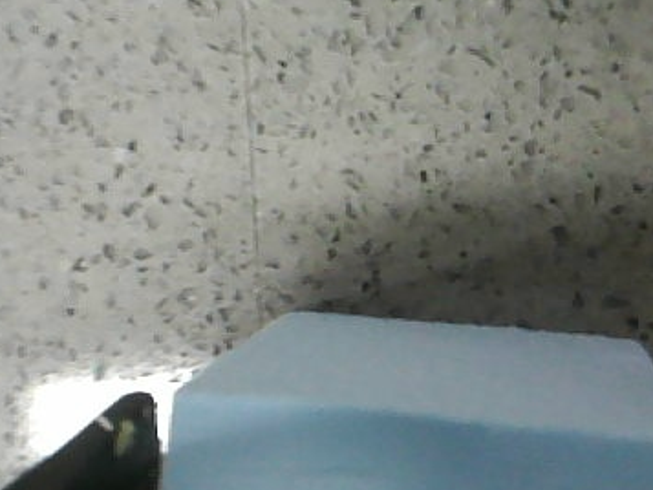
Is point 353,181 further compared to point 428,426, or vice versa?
point 353,181

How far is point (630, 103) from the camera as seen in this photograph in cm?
14.5

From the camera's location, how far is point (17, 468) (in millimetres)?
168

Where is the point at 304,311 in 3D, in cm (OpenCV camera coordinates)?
(-0.4, 1.1, 15.7)

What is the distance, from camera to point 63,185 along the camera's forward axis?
0.16 metres

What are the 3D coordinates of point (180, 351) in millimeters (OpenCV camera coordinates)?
(-25, 19, 162)

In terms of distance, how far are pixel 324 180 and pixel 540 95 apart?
40 millimetres

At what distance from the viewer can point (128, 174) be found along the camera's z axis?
0.531ft

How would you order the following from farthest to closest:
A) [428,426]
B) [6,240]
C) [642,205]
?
[6,240] > [642,205] > [428,426]

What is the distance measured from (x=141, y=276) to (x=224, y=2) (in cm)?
5.0

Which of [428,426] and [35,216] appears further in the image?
[35,216]

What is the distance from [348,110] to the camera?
6.07 inches

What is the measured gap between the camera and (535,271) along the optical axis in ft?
0.49

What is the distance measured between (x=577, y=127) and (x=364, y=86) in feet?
0.12

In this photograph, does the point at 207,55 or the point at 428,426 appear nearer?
the point at 428,426

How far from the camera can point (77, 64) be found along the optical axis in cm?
16.2

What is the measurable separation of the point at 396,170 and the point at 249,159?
2.6 cm

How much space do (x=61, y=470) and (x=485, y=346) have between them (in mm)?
63

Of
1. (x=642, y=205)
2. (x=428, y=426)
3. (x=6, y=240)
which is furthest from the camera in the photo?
(x=6, y=240)

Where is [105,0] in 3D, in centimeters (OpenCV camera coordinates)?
(-3.8, -4.3, 16.1)

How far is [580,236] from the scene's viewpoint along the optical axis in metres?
0.15

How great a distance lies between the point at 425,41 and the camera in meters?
0.15

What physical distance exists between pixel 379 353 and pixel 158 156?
0.06m
